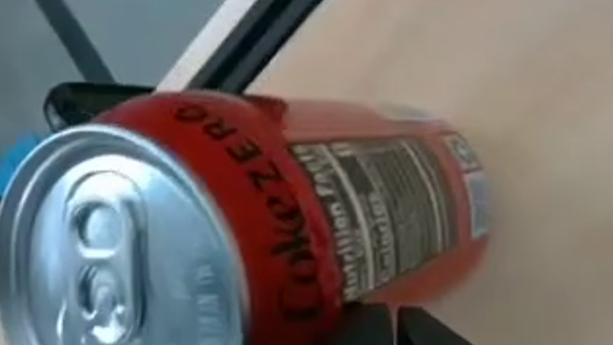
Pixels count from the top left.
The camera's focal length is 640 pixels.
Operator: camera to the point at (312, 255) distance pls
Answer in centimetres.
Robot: Approximately 10.2 centimetres.
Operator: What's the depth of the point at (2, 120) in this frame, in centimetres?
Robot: Around 166.4 centimetres.
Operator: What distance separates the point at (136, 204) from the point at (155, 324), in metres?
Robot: It's about 0.020 metres.
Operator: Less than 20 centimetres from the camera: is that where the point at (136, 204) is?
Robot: yes
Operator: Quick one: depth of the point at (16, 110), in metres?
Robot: It's 1.635 metres away.
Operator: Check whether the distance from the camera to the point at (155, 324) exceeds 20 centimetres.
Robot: no
